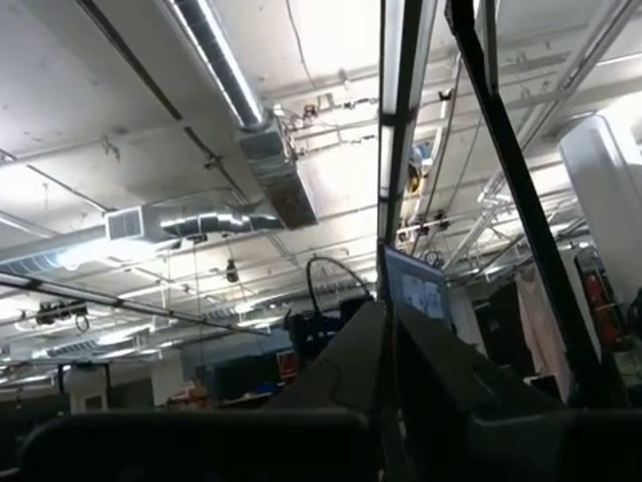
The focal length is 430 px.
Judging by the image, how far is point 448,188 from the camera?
14.378 ft

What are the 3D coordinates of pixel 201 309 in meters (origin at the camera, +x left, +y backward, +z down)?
(1.396, -5.168, 0.809)

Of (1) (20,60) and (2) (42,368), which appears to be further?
(2) (42,368)

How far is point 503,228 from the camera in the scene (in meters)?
5.002

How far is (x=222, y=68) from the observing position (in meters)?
2.133

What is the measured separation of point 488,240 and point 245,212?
2.944 metres

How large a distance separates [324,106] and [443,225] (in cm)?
256.2

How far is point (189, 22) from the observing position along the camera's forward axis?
184.4cm

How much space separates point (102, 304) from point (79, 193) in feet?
6.157

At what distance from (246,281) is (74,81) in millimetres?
3274

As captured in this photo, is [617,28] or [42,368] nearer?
[617,28]

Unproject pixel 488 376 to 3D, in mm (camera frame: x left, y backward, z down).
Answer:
(-26, -66, 21)

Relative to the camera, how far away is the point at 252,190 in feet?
12.554

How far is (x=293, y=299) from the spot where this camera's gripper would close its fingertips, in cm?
517.0

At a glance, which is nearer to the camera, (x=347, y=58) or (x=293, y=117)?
(x=347, y=58)

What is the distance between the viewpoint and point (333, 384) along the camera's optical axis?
6.5 cm

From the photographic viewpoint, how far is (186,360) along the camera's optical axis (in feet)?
16.139

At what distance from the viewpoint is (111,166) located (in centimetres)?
314.2

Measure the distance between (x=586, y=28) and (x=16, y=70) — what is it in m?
3.295

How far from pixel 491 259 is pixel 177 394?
383.8cm

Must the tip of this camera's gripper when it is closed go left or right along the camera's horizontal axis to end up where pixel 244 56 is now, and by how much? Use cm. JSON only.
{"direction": "left", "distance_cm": 44.2}

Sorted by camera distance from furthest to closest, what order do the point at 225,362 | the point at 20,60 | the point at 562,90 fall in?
1. the point at 225,362
2. the point at 562,90
3. the point at 20,60

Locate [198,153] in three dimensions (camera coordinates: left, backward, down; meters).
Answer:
(0.877, -3.185, -0.631)

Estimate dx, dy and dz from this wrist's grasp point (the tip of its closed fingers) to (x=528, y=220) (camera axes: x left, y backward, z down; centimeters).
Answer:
(-36.5, -66.3, -5.8)

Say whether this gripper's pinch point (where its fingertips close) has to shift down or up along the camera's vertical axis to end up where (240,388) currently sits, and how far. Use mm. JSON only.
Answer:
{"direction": "down", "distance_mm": 1529}

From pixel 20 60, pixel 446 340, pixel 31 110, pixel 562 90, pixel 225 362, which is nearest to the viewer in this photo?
pixel 446 340

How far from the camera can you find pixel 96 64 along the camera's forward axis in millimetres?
2345
